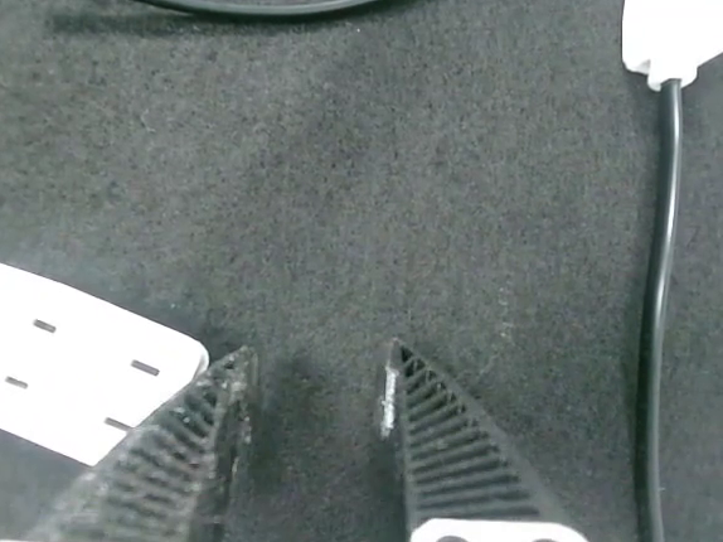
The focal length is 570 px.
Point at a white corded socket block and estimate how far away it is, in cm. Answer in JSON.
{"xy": [38, 357], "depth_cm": 11.7}
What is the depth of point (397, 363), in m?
0.12
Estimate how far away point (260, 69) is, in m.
0.15
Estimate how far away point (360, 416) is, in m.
0.14
